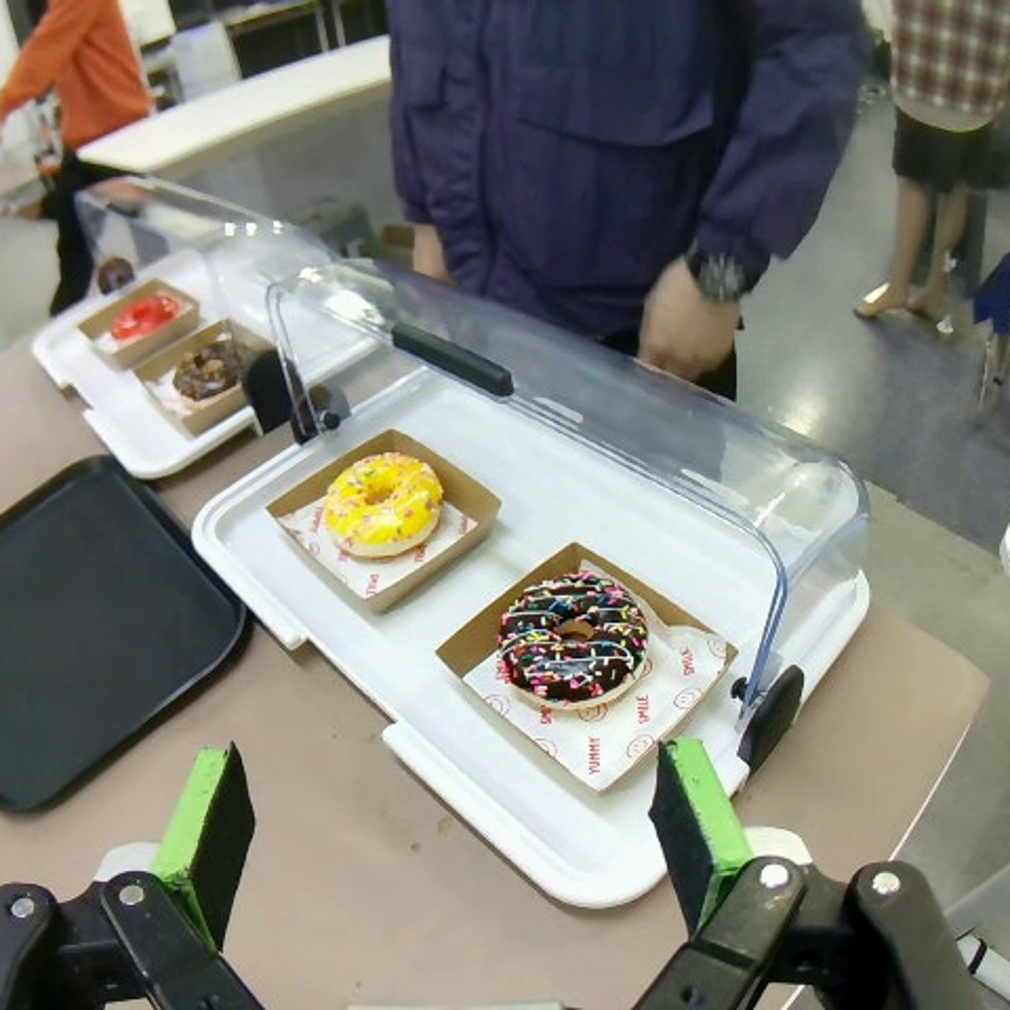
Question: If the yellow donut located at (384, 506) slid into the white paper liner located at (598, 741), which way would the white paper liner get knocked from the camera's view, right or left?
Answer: Right

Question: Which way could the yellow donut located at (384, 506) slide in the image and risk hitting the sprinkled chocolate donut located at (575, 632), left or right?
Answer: Right

